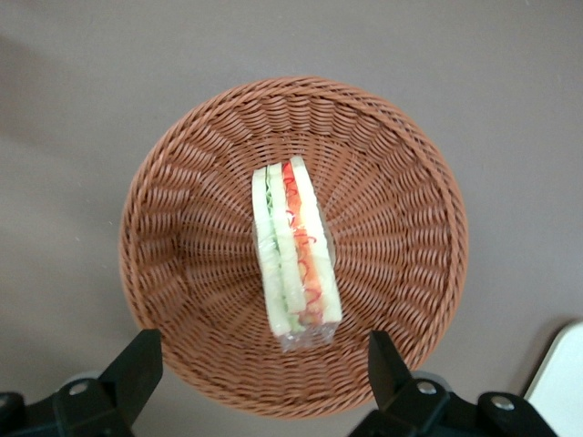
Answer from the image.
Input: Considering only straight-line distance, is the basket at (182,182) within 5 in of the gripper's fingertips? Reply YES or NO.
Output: NO
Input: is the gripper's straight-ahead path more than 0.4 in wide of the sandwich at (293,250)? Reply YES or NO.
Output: YES
